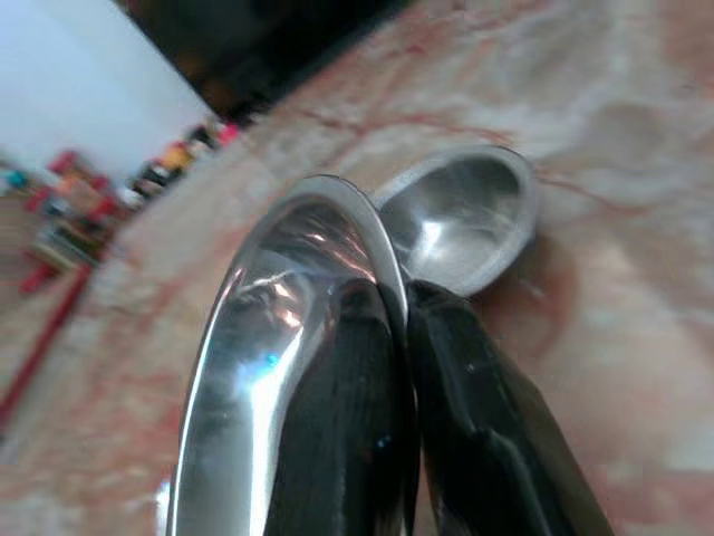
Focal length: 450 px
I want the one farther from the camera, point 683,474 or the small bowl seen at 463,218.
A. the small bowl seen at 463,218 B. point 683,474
A. the small bowl seen at 463,218
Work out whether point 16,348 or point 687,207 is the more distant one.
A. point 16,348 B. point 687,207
A. point 16,348
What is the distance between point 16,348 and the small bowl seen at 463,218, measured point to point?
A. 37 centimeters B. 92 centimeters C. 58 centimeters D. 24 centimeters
B. 92 centimeters
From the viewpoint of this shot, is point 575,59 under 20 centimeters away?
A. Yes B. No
B. No
